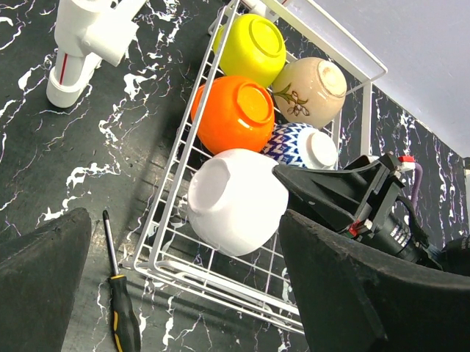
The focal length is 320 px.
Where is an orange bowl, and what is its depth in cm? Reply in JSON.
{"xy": [236, 125], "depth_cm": 36.9}
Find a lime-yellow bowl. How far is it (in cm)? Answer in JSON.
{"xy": [253, 53], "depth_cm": 41.6}
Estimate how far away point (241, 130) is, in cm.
37.2
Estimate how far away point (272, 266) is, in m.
0.450
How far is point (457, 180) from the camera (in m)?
0.794
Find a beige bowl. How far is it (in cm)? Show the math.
Position in the image: (310, 82)
Endpoints: (273, 82), (344, 99)
Apparent size = √((344 - 273)² + (99 - 82)²) = 73 px
Actual size ≈ 10.4 cm
Depth = focal length · actual size / apparent size = 320 · 10.4 / 73 = 45.6 cm
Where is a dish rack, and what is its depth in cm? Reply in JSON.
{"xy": [247, 278], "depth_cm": 42.6}
